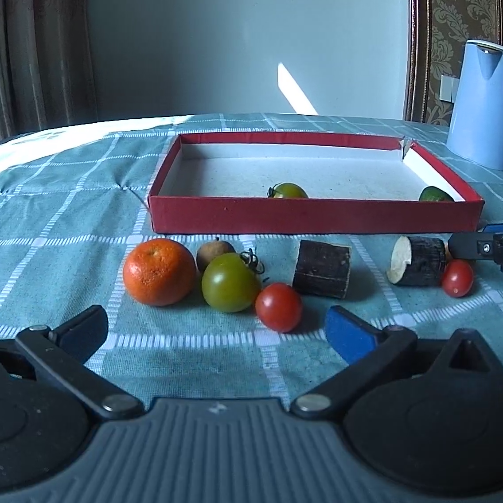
I'm curious how wide the red tomato at 278,307 is.
About 2.8 cm across.
How much distance lies between the red tomato at 278,307 and the green tomato at 287,190, point to point?
It's about 11.7 cm.
checking depth order, the green tomato at 287,190 or the red tomato at 278,307 nearer the camera?
That would be the red tomato.
How far away does the shallow red box sit from the point where this was shot?
The camera is 24.9 cm from the shallow red box.
Estimate the real-world distance between the shallow red box at 315,215 and the blue jug at 484,104.
Roughly 46.8 cm in a straight line.
